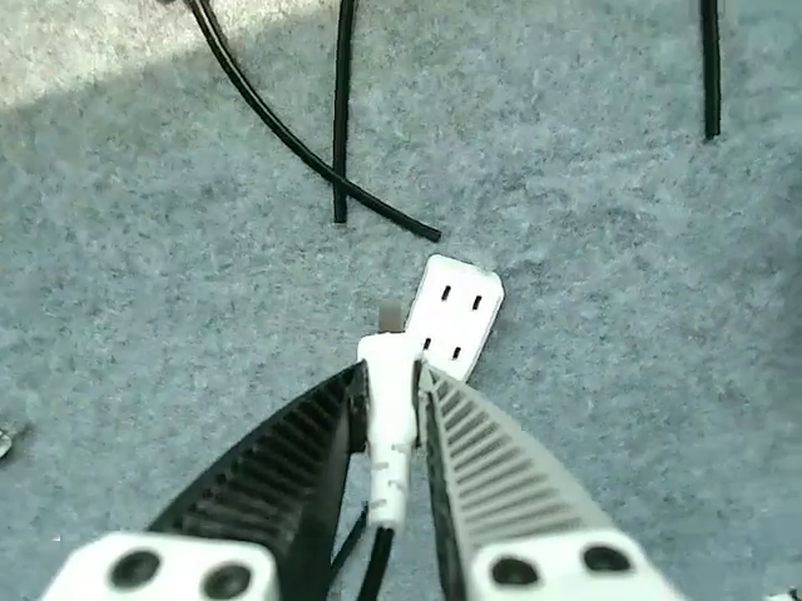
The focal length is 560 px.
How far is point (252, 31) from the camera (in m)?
0.204
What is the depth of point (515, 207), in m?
0.218
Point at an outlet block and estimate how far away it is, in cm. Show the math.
Pixel: (454, 313)
Edges: (413, 303), (491, 331)
Apparent span = sqrt((491 - 413)^2 + (331 - 303)^2) = 83 px
Physical span ≈ 3.1 cm
Distance = focal length * physical span / apparent span = 560 * 3.1 / 83 = 20.9 cm
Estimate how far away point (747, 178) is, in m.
0.213
